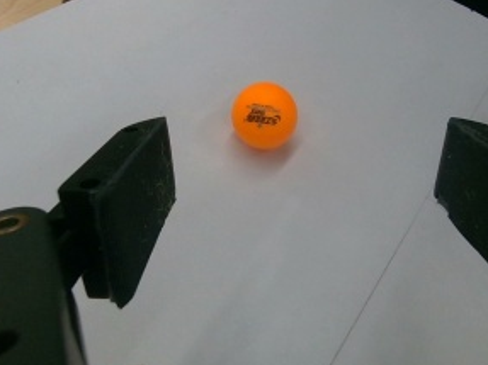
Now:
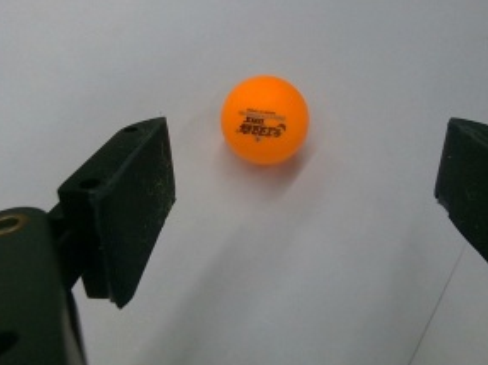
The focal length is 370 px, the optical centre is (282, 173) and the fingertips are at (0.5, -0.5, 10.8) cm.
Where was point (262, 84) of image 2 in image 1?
[263, 87]
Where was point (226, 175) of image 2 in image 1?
[233, 158]
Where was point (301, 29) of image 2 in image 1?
[293, 52]
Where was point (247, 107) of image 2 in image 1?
[252, 103]
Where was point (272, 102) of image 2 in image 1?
[271, 100]
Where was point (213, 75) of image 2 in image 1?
[223, 84]
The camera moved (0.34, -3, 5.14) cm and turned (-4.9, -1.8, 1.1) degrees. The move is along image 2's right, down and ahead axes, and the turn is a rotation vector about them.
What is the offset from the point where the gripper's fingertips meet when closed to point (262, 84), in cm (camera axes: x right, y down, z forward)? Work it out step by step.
Match in image 1: (263, 87)
Lens distortion: small
Without the rotation = (263, 87) rotated by (4.9, 1.8, -1.1) degrees = (272, 53)
Disparity in y = 53 - 84 = -31 px
Pixels from centre = 53 - 173 = -120 px
Depth = (focal length × move down - pixels from centre × move ahead) / disparity = (370 × (-3) - (-120) × 5.14) / (-31) = (-1110 - (-616.8)) / (-31) = -493.2 / (-31) = 15.9 cm
Right of the camera = (x - centre x) × depth / focal length = (262 - 282) × 15.9 / 370 = -0.9 cm
Down from the camera = (y - centre y) × depth / focal length = (84 - 173) × 15.9 / 370 = -3.8 cm
Offset = (right, down, depth) - fingertips = (-0.9, -3.8, 15.9) - (0.5, -0.5, 10.8) = (-1.4, -3.3, 5.1) cm
Is that point where the fingertips would close? no
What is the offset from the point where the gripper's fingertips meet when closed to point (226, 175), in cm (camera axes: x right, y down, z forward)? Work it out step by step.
Match in image 1: (233, 158)
Lens distortion: small
Without the rotation = (233, 158) rotated by (4.9, 1.8, -1.1) degrees = (244, 127)
Disparity in y = 127 - 175 = -48 px
Pixels from centre = 127 - 173 = -46 px
Depth = (focal length × move down - pixels from centre × move ahead) / disparity = (370 × (-3) - (-46) × 5.14) / (-48) = (-1110 - (-236.44)) / (-48) = -873.56 / (-48) = 18.2 cm
Right of the camera = (x - centre x) × depth / focal length = (226 - 282) × 18.2 / 370 = -2.8 cm
Down from the camera = (y - centre y) × depth / focal length = (175 - 173) × 18.2 / 370 = 0.1 cm
Offset = (right, down, depth) - fingertips = (-2.8, 0.1, 18.2) - (0.5, -0.5, 10.8) = (-3.3, 0.6, 7.4) cm
Is that point where the fingertips would close? no
